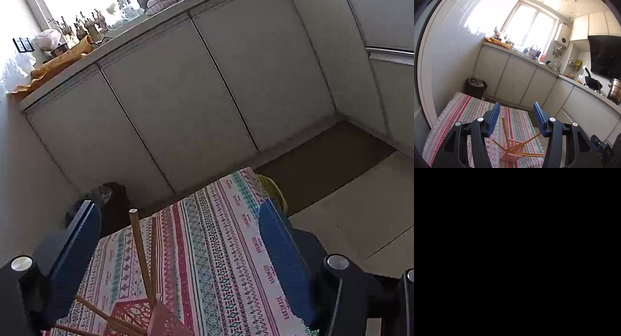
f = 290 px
### whats closer to the camera the surface at (111, 188) or the surface at (166, 289)
Should be the surface at (166, 289).

### how far apart the surface at (346, 118) and the surface at (169, 42)
Best guess: 83.4 cm.

### If I'm looking through this camera, how far away is the surface at (0, 253)?
Maybe 67.1 cm.

